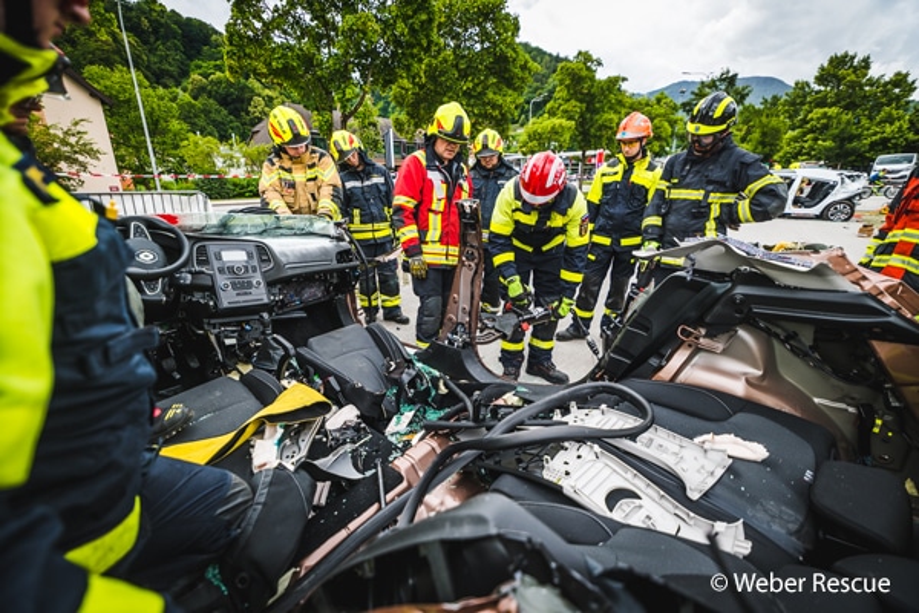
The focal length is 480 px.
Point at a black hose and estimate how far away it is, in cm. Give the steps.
Location: (526, 437)
Opposite edges: (409, 492), (636, 394)
Size in pixels = sqrt((636 - 409)**2 + (492 - 394)**2) = 247 px
Actual size ~ 77.5 cm
Depth = focal length * actual size / size in pixels = 480 * 77.5 / 247 = 150.6 cm
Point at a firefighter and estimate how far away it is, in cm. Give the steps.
Location: (432, 213)
Opposite edges: (420, 345), (441, 106)
Size in pixels = sqrt((441 - 420)**2 + (345 - 106)**2) = 240 px
Actual size ~ 165.3 cm
Depth = focal length * actual size / size in pixels = 480 * 165.3 / 240 = 330.6 cm
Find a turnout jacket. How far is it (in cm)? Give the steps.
Location: (711, 195)
Opposite edges: (645, 215), (777, 177)
Size in pixels = sqrt((777 - 645)**2 + (215 - 177)**2) = 137 px
Actual size ~ 92.5 cm
Depth = focal length * actual size / size in pixels = 480 * 92.5 / 137 = 324.1 cm
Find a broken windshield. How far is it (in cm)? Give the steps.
Location: (253, 224)
Opposite edges: (169, 219), (336, 229)
Size in pixels = sqrt((336 - 169)**2 + (229 - 219)**2) = 167 px
Actual size ~ 90.8 cm
Depth = focal length * actual size / size in pixels = 480 * 90.8 / 167 = 261.0 cm
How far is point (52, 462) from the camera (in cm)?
102.0
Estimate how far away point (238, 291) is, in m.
2.30
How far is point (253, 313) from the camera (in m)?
2.35
